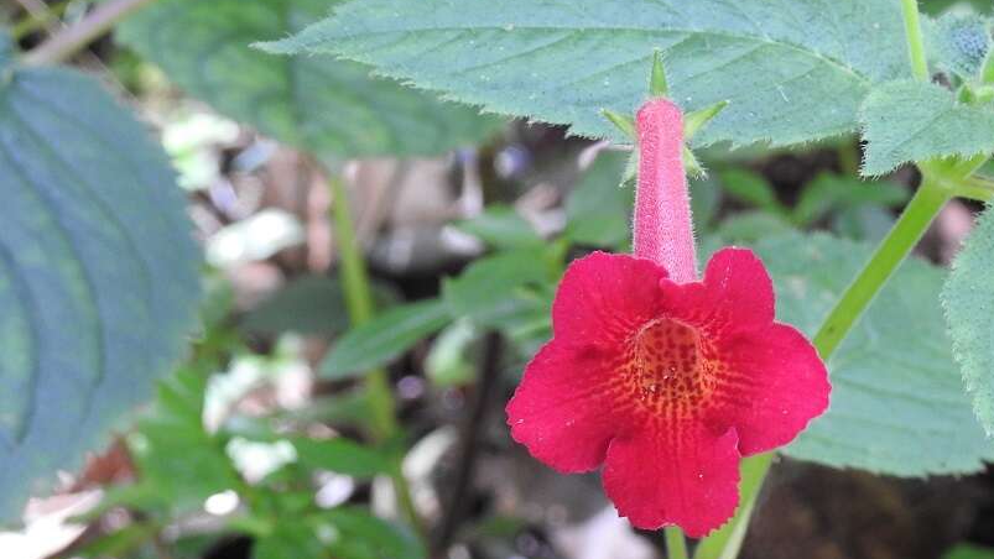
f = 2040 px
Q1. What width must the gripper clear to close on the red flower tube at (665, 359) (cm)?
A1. 2.3

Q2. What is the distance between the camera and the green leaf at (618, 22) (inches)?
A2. 7.2

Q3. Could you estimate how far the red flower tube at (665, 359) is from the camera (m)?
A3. 0.168

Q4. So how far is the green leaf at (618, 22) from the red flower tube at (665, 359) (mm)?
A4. 34

